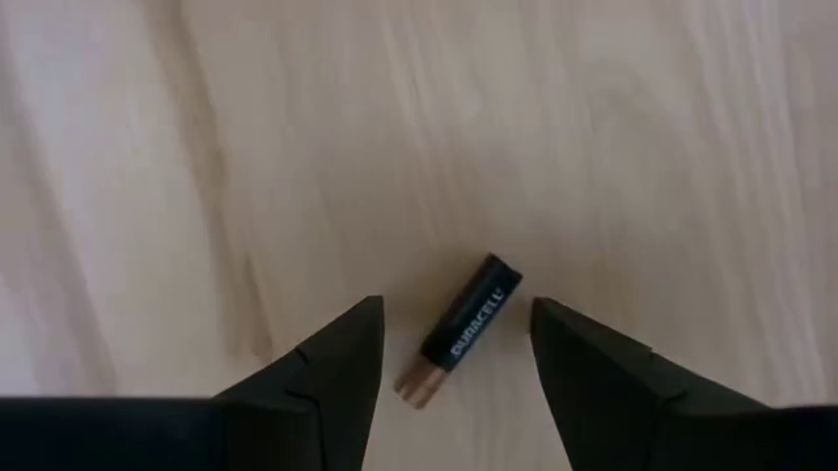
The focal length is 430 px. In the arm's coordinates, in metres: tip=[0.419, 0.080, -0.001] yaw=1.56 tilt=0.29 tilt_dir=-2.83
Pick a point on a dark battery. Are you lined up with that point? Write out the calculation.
Dark battery: at (461, 331)
Spot straight below the gripper: (463, 312)
Error right in the image ≈ -0.001 m
Error up in the image ≈ -0.004 m
Image right, in the arm's axes = (cos(yaw), sin(yaw)) = (cos(1.56), sin(1.56)) = (0.011, 1.000)
Image up, in the arm's axes = (-sin(yaw), cos(yaw)) = (-1.000, 0.011)
Move = error right × image right + error up × image up = -0.001 × (0.011, 1.000) + (-0.004) × (-1.000, 0.011) = (0.004, -0.001) m
Goal = tip + move = (0.419, 0.080) + (0.004, -0.001) = (0.423, 0.079) m
Length of the move = √(0.004² + (-0.001)²) = 0.004 m
Lined up (within 0.02 m)? 0.004 < 0.02, so yes
